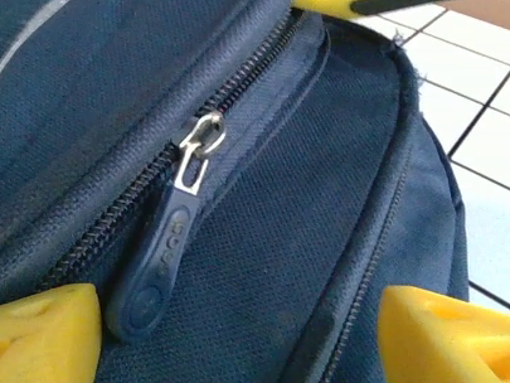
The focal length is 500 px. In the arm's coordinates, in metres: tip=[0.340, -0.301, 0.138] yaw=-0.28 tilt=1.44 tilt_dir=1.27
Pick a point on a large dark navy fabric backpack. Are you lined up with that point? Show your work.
Large dark navy fabric backpack: pixel (144, 151)
Going straight down, the gripper lands at: (231, 343)
Gap right in the picture: about -0.020 m
Gap up in the picture: about 0.020 m
Picture right, in the arm's axes = (cos(yaw), sin(yaw)) = (cos(-0.28), sin(-0.28)) = (0.961, -0.276)
Picture up, in the arm's axes = (-sin(yaw), cos(yaw)) = (0.276, 0.961)
Move = gap right * picture right + gap up * picture up = -0.020 * (0.961, -0.276) + 0.020 * (0.276, 0.961) = (-0.014, 0.025) m
New position = tip + move = (0.340, -0.301) + (-0.014, 0.025) = (0.326, -0.276) m
Length of the move = sqrt((-0.014)^2 + 0.025^2) = 0.029 m
Lined up (within 0.02 m)? 0.029 >= 0.02, so no
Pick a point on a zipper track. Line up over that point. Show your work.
Zipper track: pixel (93, 241)
Going straight down, the gripper lands at: (231, 343)
Gap right in the picture: about -0.028 m
Gap up in the picture: about 0.008 m
Picture right, in the arm's axes = (cos(yaw), sin(yaw)) = (cos(-0.28), sin(-0.28)) = (0.961, -0.276)
Picture up, in the arm's axes = (-sin(yaw), cos(yaw)) = (0.276, 0.961)
Move = gap right * picture right + gap up * picture up = -0.028 * (0.961, -0.276) + 0.008 * (0.276, 0.961) = (-0.025, 0.015) m
New position = tip + move = (0.340, -0.301) + (-0.025, 0.015) = (0.315, -0.286) m
Length of the move = sqrt((-0.025)^2 + 0.015^2) = 0.029 m
Already lined up (within 0.02 m)? 0.029 >= 0.02, so no
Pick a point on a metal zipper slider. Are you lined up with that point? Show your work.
Metal zipper slider: pixel (144, 291)
Going straight down, the gripper lands at: (231, 343)
Gap right in the picture: about -0.019 m
Gap up in the picture: about 0.003 m
Picture right, in the arm's axes = (cos(yaw), sin(yaw)) = (cos(-0.28), sin(-0.28)) = (0.961, -0.276)
Picture up, in the arm's axes = (-sin(yaw), cos(yaw)) = (0.276, 0.961)
Move = gap right * picture right + gap up * picture up = -0.019 * (0.961, -0.276) + 0.003 * (0.276, 0.961) = (-0.017, 0.008) m
New position = tip + move = (0.340, -0.301) + (-0.017, 0.008) = (0.323, -0.293) m
Length of the move = sqrt((-0.017)^2 + 0.008^2) = 0.019 m
Lined up (within 0.02 m)? 0.019 < 0.02, so yes
